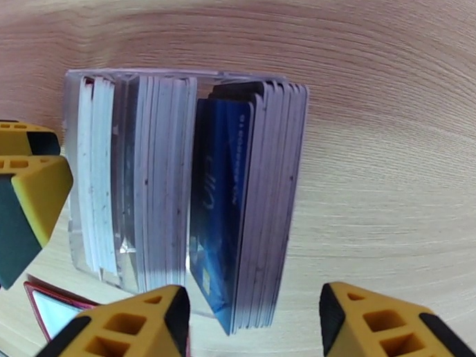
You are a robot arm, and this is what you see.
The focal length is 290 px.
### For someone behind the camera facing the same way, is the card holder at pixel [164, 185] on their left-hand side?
Yes.

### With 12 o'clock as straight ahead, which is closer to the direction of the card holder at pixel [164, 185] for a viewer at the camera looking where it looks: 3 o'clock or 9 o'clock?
9 o'clock.

